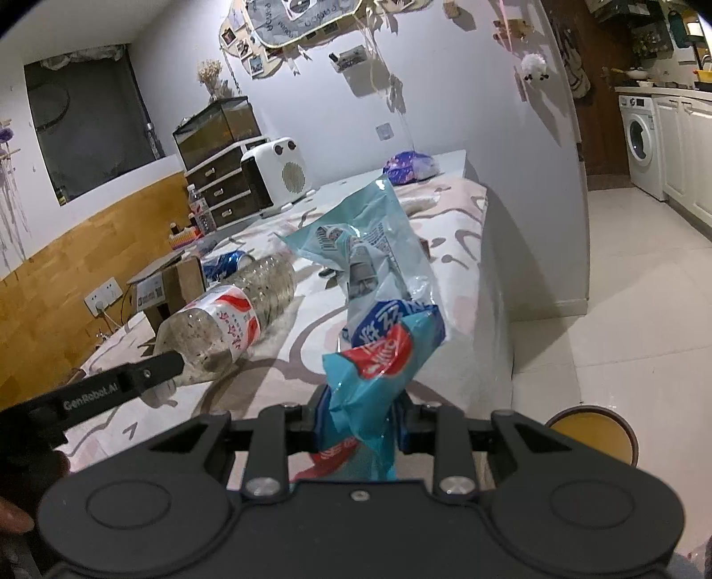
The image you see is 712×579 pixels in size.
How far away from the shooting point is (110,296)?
104.1cm

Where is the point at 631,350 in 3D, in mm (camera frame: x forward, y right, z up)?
(931, 1000, -154)

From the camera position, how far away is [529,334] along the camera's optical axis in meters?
1.231

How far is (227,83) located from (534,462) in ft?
5.108

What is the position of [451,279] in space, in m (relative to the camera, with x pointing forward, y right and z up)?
(0.304, 0.083, 0.028)

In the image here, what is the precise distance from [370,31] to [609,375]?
4.754 feet

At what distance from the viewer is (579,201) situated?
96.9 centimetres

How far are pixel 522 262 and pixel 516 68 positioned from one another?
732 mm

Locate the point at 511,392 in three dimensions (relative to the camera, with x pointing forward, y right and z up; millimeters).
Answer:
(1010, 496, -278)

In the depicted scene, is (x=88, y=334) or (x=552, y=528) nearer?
(x=552, y=528)

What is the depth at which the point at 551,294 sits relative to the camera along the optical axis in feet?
3.980

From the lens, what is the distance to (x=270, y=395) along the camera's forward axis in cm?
24.8

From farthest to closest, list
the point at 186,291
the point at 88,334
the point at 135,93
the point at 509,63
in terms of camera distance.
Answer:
the point at 135,93, the point at 88,334, the point at 509,63, the point at 186,291

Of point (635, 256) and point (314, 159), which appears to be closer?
point (314, 159)

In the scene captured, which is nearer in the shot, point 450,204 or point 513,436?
point 513,436

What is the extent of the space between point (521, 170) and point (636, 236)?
1214 millimetres

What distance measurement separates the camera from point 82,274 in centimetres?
92.9

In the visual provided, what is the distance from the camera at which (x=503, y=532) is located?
0.041m

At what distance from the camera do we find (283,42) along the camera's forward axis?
36.38 inches

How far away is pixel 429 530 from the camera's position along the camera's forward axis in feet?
0.148

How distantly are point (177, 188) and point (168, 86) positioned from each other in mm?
549

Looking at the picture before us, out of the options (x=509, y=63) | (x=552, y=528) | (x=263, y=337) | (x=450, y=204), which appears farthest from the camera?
(x=509, y=63)

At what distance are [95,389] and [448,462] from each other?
0.506 feet
